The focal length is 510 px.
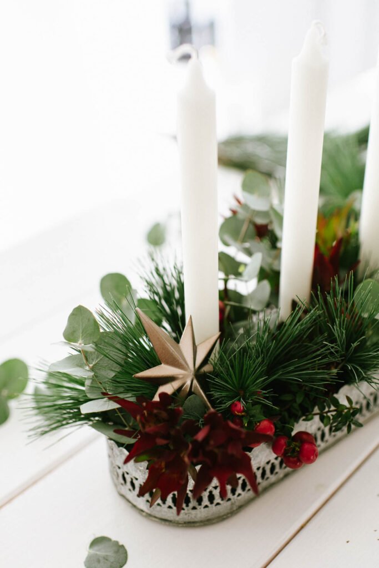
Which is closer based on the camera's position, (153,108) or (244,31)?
(153,108)

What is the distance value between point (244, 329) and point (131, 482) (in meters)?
0.13

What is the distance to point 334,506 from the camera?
354mm

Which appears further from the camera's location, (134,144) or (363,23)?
(363,23)

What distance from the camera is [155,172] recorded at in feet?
3.83

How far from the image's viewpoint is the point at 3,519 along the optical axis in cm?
36

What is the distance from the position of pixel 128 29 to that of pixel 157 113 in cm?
31

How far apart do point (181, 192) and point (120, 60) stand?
1703 millimetres

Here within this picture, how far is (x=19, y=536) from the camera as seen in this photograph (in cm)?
34

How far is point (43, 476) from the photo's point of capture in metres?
0.39

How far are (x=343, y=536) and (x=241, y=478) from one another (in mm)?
75

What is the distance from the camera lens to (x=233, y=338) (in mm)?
378

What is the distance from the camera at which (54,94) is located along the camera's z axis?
1.59 meters

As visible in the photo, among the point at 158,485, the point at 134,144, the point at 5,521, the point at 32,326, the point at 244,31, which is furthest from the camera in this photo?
the point at 244,31

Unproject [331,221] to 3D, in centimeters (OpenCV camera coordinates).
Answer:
(13, -6, 46)

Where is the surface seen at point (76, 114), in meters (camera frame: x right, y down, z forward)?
(-0.37, -0.55, 1.66)

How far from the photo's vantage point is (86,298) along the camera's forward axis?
0.59 m

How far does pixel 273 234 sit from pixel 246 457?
0.23 meters

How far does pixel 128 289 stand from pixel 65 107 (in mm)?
1454

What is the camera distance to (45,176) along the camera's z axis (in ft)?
4.97

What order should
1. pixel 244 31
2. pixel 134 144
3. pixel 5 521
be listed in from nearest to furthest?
pixel 5 521
pixel 134 144
pixel 244 31

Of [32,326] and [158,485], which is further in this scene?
[32,326]

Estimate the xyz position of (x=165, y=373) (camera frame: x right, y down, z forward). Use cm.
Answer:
(-1, 5, 31)
